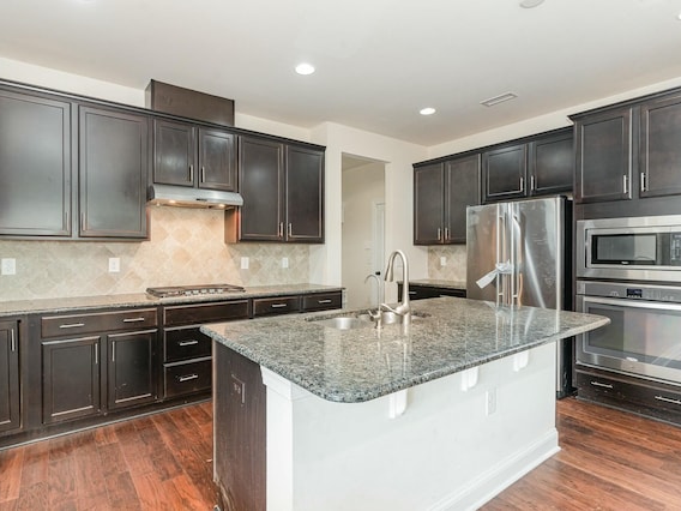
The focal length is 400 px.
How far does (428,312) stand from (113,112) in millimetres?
2812

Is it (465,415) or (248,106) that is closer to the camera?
(465,415)

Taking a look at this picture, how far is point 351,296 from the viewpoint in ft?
22.4

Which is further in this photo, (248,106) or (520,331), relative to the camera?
(248,106)

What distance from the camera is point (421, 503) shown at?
1.81 meters

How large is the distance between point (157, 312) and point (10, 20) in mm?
2101

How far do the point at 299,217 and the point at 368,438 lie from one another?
9.42ft

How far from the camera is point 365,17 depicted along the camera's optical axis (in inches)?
96.6

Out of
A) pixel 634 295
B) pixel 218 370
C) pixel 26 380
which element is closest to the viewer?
pixel 218 370

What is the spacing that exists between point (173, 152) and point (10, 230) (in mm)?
1298

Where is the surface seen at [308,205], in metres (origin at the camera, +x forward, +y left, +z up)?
(4.25, 0.35, 0.54)

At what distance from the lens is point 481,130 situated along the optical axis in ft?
15.8

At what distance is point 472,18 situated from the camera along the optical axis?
248cm

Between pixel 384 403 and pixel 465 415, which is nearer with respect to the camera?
pixel 384 403

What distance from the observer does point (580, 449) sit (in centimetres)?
262

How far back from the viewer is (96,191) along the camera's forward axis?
297 centimetres

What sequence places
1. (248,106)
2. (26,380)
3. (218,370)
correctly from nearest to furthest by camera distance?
1. (218,370)
2. (26,380)
3. (248,106)

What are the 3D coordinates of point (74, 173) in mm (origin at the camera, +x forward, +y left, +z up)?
(2871, 1980, 611)

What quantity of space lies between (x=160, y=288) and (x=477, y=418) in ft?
9.18

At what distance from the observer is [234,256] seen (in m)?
4.08

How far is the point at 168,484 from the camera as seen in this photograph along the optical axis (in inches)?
84.6

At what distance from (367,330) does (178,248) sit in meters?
2.51

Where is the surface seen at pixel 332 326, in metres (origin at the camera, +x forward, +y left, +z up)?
(2.20, 0.05, -0.40)
